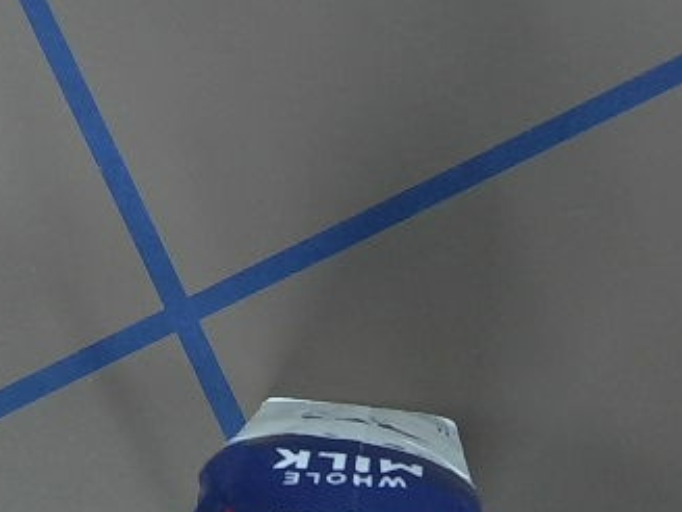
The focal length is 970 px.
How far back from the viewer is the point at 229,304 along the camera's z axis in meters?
0.369

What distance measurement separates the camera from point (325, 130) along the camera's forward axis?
370mm

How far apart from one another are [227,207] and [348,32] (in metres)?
0.082

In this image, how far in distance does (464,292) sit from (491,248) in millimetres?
19

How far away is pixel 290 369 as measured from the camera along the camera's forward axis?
0.368 meters

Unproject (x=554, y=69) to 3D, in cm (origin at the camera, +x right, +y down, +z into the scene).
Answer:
(8.0, -7.0, 36.7)

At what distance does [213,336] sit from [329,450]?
0.429ft

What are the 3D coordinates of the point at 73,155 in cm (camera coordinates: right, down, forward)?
(-10.4, -3.9, 37.3)

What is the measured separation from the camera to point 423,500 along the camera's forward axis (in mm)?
220

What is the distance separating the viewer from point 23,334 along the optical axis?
1.219 ft

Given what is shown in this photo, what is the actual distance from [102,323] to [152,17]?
12.1 cm

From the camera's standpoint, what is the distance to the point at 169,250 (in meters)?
0.370

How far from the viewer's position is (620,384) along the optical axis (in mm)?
363

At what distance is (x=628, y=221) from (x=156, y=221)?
0.585 ft

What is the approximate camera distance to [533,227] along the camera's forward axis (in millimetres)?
366

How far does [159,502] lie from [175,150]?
13.5cm

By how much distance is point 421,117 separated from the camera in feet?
1.208

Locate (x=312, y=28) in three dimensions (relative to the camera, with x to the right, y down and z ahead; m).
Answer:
(-0.011, -0.088, 0.371)
